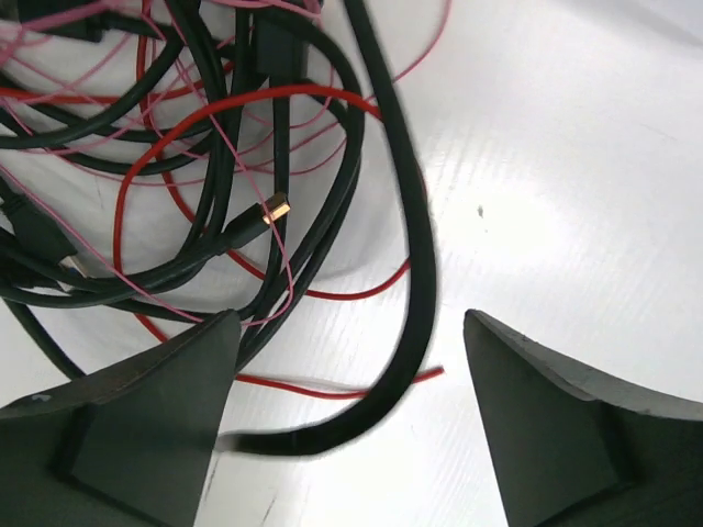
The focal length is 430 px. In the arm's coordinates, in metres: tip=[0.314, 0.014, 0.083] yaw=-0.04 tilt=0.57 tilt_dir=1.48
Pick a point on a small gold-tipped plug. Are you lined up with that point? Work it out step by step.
Small gold-tipped plug: at (272, 210)
Spot straight below the gripper: (345, 257)
Gap right in the picture ≈ -0.030 m
Gap up in the picture ≈ 0.030 m
Picture right, in the arm's axes = (cos(yaw), sin(yaw)) = (cos(-0.04), sin(-0.04)) = (0.999, -0.040)
Picture up, in the arm's axes = (-sin(yaw), cos(yaw)) = (0.040, 0.999)
Move = gap right × picture right + gap up × picture up = -0.030 × (0.999, -0.040) + 0.030 × (0.040, 0.999) = (-0.029, 0.031) m
Target = tip + move = (0.314, 0.014) + (-0.029, 0.031) = (0.285, 0.045) m
Distance to move = √((-0.029)² + 0.031²) = 0.042 m
Lined up (within 0.02 m)? 0.042 ≥ 0.02, so no
